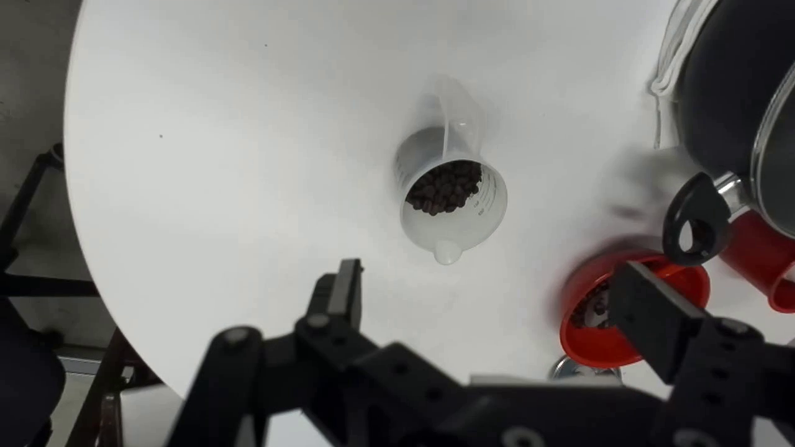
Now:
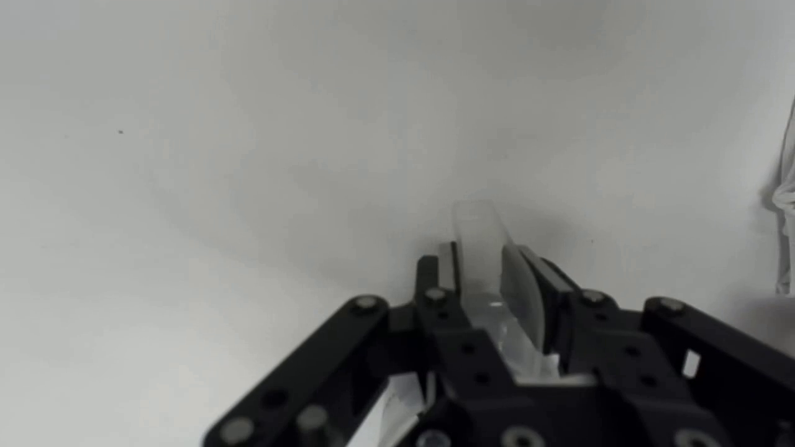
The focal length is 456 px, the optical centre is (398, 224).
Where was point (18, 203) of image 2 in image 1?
[200, 87]
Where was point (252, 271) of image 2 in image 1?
[338, 133]
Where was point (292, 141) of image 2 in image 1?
[367, 49]
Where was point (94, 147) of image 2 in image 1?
[249, 52]
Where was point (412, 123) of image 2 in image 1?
[440, 38]
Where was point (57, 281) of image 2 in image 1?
[219, 138]
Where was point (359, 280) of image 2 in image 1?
[402, 139]
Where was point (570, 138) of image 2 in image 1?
[533, 48]
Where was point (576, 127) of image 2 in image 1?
[537, 41]
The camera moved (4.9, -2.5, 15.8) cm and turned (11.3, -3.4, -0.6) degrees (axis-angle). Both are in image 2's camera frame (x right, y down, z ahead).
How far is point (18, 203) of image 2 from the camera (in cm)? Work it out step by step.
Match in image 1: (200, 87)
Lens distortion: small
Corrected for the turn = (200, 87) rotated by (-11.3, 3.4, 0.6) degrees = (239, 181)
Shift in x = 239 − 18 = 221 px
Pixels from centre = 239 − 398 = -159 px
Depth = (focal length × move right − pixels from centre × move ahead) / shift = (456 × 4.9 − (-159) × 15.8) / 221 = (2234.4 − (-2512.2)) / 221 = 4746.6 / 221 = 21.5 cm
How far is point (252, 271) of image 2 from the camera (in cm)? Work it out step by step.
Match in image 1: (338, 133)
Lens distortion: small
Corrected for the turn = (338, 133) rotated by (-11.3, 3.4, 0.6) degrees = (367, 224)
Shift in x = 367 − 252 = 115 px
Pixels from centre = 367 − 398 = -31 px
Depth = (focal length × move right − pixels from centre × move ahead) / shift = (456 × 4.9 − (-31) × 15.8) / 115 = (2234.4 − (-489.8)) / 115 = 2724.2 / 115 = 23.7 cm
